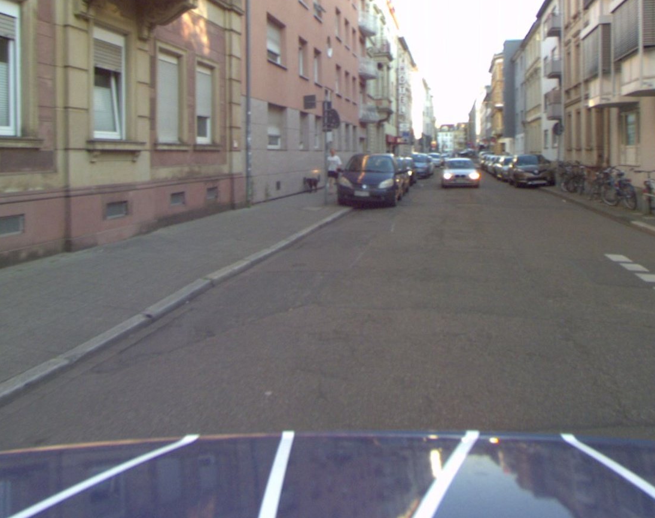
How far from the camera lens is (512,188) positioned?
26998 millimetres

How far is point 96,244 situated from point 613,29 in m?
17.9

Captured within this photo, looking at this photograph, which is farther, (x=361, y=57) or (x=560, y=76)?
(x=560, y=76)

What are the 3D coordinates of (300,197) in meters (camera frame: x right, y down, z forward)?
(-1.06, -2.24, 19.46)

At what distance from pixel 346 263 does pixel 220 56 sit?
7.03 meters

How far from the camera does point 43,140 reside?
7.24 meters

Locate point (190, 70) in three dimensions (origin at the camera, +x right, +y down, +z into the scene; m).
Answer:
(-3.03, -4.09, 11.17)

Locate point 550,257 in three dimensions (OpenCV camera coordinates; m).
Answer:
(3.57, -0.08, 9.28)

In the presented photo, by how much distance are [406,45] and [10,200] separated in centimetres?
5605

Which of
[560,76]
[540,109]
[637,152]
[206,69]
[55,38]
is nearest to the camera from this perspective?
[55,38]

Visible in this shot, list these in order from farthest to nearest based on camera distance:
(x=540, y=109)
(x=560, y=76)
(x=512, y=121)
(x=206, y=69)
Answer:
1. (x=512, y=121)
2. (x=540, y=109)
3. (x=560, y=76)
4. (x=206, y=69)

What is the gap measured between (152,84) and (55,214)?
3.56 meters

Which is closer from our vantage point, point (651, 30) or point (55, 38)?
point (55, 38)

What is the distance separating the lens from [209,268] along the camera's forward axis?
7.95 m

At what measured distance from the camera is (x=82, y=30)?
745 cm

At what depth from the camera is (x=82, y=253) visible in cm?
795

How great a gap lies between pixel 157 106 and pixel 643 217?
1197cm

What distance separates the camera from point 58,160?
746 cm

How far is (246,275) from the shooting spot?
7909 millimetres

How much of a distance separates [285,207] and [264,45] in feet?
15.8

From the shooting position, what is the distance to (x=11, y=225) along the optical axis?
22.0 feet

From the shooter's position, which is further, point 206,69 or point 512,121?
point 512,121

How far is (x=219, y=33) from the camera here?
12.4 m
